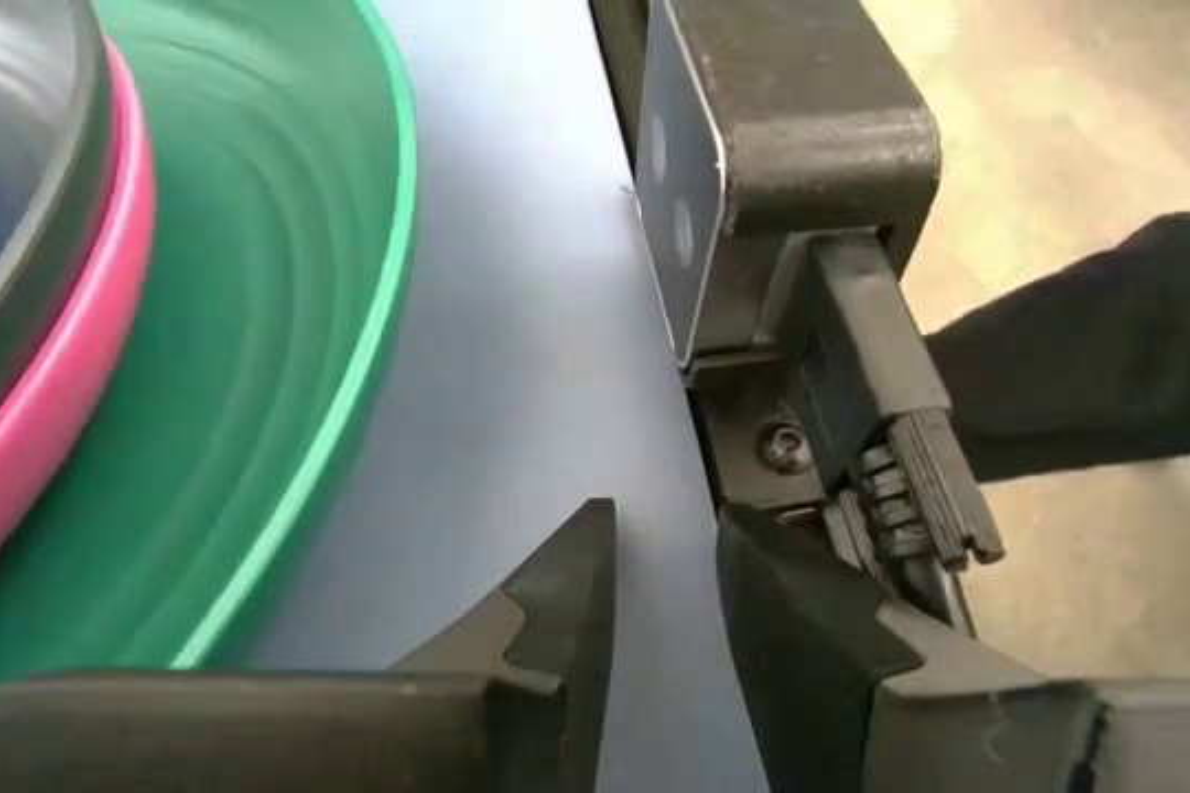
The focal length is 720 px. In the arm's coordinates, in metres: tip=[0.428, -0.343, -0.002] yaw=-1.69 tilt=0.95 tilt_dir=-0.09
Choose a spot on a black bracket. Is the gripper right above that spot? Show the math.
Black bracket: at (772, 153)
Spot straight below the gripper: (664, 542)
Offset right in the picture ≈ 0.011 m
Offset up in the picture ≈ 0.020 m
Picture right, in the arm's axes = (cos(yaw), sin(yaw)) = (cos(-1.69), sin(-1.69)) = (-0.119, -0.993)
Picture up, in the arm's axes = (-sin(yaw), cos(yaw)) = (0.993, -0.119)
Move = offset right * picture right + offset up * picture up = 0.011 * (-0.119, -0.993) + 0.020 * (0.993, -0.119) = (0.019, -0.013) m
Target = tip + move = (0.428, -0.343) + (0.019, -0.013) = (0.447, -0.356) m
Distance to move = sqrt(0.019^2 + (-0.013)^2) = 0.023 m
Lined up (within 0.02 m)? 0.023 >= 0.02, so no
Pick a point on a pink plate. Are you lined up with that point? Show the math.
Pink plate: at (51, 377)
Spot straight below the gripper: (664, 542)
Offset right in the picture ≈ -0.080 m
Offset up in the picture ≈ 0.009 m
Picture right, in the arm's axes = (cos(yaw), sin(yaw)) = (cos(-1.69), sin(-1.69)) = (-0.119, -0.993)
Picture up, in the arm's axes = (-sin(yaw), cos(yaw)) = (0.993, -0.119)
Move = offset right * picture right + offset up * picture up = -0.080 * (-0.119, -0.993) + 0.009 * (0.993, -0.119) = (0.018, 0.078) m
Target = tip + move = (0.428, -0.343) + (0.018, 0.078) = (0.446, -0.265) m
Distance to move = sqrt(0.018^2 + 0.078^2) = 0.080 m
Lined up (within 0.02 m)? 0.080 >= 0.02, so no
